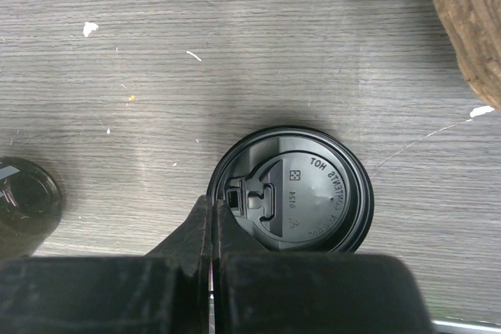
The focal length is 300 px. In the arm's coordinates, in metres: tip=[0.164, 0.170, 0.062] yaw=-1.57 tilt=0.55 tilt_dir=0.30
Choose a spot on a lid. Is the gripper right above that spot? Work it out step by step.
Lid: at (291, 183)
Going straight down, the gripper lands at: (219, 190)
Gap right in the picture ~ 0.038 m
Gap up in the picture ~ 0.006 m
Picture right, in the arm's axes = (cos(yaw), sin(yaw)) = (cos(-1.57), sin(-1.57)) = (0.001, -1.000)
Picture up, in the arm's axes = (-sin(yaw), cos(yaw)) = (1.000, 0.001)
Move = gap right * picture right + gap up * picture up = 0.038 * (0.001, -1.000) + 0.006 * (1.000, 0.001) = (0.006, -0.038) m
Goal = tip + move = (0.164, 0.170) + (0.006, -0.038) = (0.170, 0.132) m
Distance to move = sqrt(0.006**2 + (-0.038)**2) = 0.038 m
Lined up (within 0.02 m)? 0.038 >= 0.02, so no
